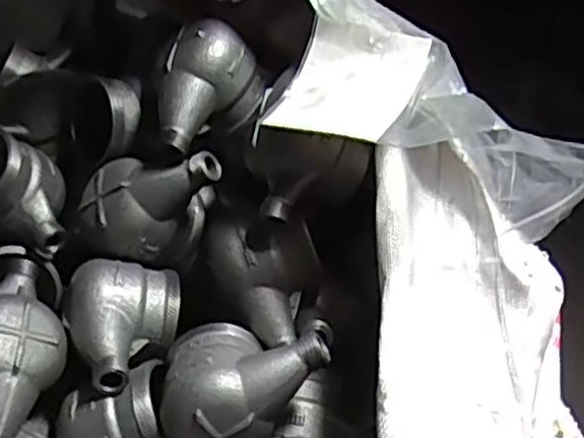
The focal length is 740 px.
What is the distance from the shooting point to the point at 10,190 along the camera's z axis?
23.77 inches

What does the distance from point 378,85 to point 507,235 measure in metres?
0.15

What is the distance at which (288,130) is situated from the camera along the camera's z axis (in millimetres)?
522

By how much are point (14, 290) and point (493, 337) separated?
35.7 cm

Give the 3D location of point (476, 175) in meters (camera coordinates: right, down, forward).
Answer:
(0.131, -0.031, 0.520)

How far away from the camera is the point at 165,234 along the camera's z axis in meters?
0.60

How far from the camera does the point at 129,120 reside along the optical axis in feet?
2.00

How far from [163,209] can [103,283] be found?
0.07 meters

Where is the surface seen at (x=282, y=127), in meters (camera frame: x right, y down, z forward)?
(-0.006, -0.064, 0.523)

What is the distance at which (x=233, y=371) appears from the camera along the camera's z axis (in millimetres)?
520

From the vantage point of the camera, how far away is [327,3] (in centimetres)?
54.4

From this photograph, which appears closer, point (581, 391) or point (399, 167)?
point (399, 167)

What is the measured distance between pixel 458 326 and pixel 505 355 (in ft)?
0.12

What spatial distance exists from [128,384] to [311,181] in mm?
198

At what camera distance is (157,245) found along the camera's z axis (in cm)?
60.5

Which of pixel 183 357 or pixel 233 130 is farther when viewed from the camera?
pixel 233 130

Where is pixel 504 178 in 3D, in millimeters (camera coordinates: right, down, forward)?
(144, -28, 497)

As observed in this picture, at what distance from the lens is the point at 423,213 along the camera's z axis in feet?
1.79

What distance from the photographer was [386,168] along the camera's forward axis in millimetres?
541

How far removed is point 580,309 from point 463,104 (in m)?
1.22

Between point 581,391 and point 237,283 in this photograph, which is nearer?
point 237,283

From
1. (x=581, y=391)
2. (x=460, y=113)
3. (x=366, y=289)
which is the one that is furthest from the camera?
(x=581, y=391)

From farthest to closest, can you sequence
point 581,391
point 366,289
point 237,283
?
1. point 581,391
2. point 366,289
3. point 237,283
